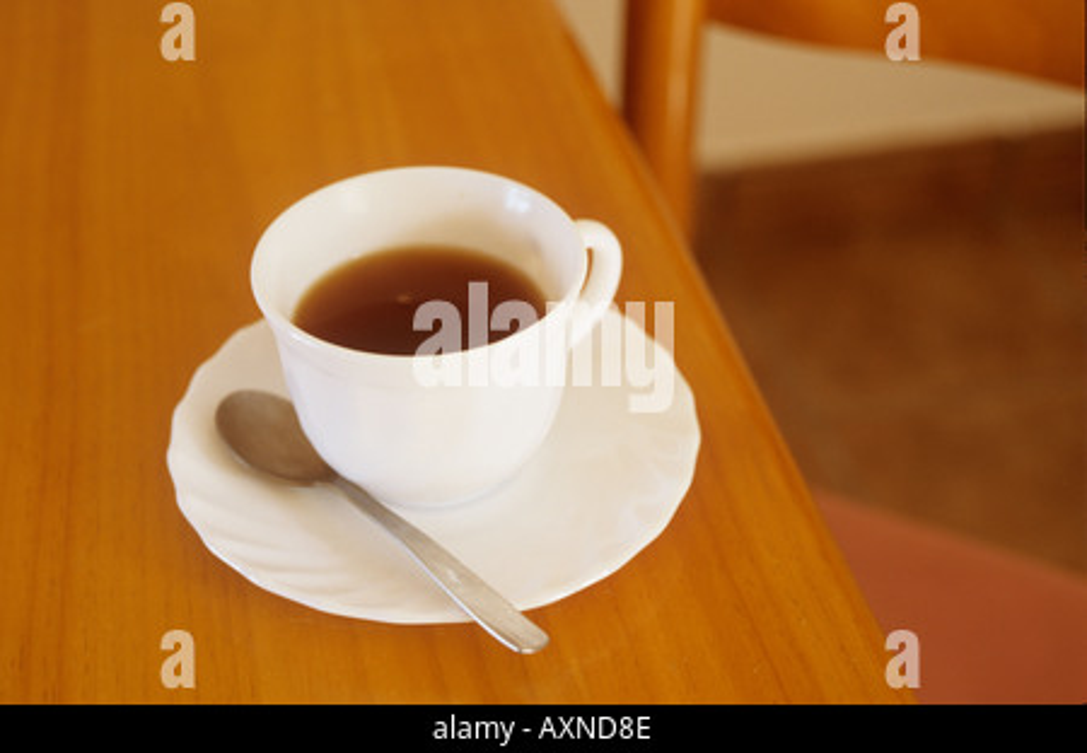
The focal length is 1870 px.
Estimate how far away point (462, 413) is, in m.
0.47
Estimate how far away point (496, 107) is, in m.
0.65
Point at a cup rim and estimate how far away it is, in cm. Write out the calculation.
Location: (402, 355)
Edge pixels: (250, 283), (585, 261)
Size in the image = sqrt((585 - 250)^2 + (283 - 261)^2) = 336 px
Actual size: about 8.3 cm
Depth = focal length * actual size / size in the image = 1870 * 8.3 / 336 = 46.2 cm
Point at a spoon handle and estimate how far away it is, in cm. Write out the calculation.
Location: (455, 578)
Edge pixels: (336, 476), (537, 650)
Size in the image = sqrt((537 - 336)^2 + (650 - 476)^2) = 266 px
Actual size: about 6.5 cm
Depth = focal length * actual size / size in the image = 1870 * 6.5 / 266 = 45.7 cm
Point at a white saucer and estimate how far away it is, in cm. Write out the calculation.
Location: (496, 532)
Edge pixels: (182, 508), (684, 493)
Size in the image = sqrt((684 - 182)^2 + (508 - 493)^2) = 502 px
Actual size: about 13.0 cm
Depth = focal length * actual size / size in the image = 1870 * 13.0 / 502 = 48.4 cm
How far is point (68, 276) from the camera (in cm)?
57.3
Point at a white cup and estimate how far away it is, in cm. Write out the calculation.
Location: (392, 389)
Edge pixels: (368, 486), (498, 177)
Size in the image = sqrt((498 - 368)^2 + (486 - 177)^2) = 335 px
Actual size: about 8.6 cm
Depth = focal length * actual size / size in the image = 1870 * 8.6 / 335 = 48.0 cm
